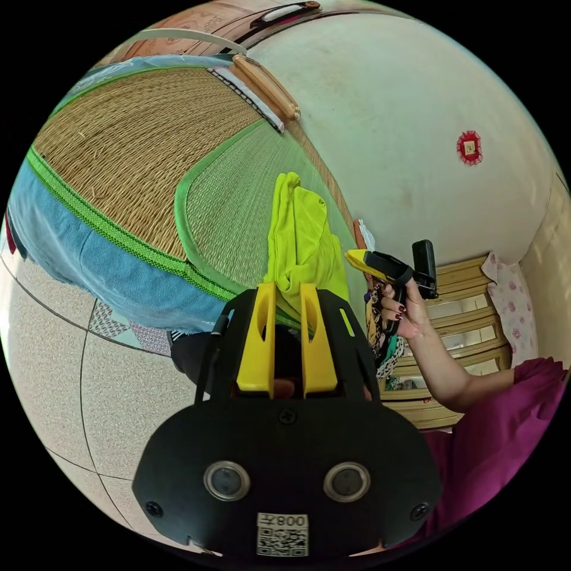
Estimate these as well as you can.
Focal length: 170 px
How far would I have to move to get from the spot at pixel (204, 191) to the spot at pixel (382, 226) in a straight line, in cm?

158.9 centimeters

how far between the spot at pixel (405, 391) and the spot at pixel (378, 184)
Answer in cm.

209.1 centimeters

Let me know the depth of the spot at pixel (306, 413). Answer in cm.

4.8 centimeters

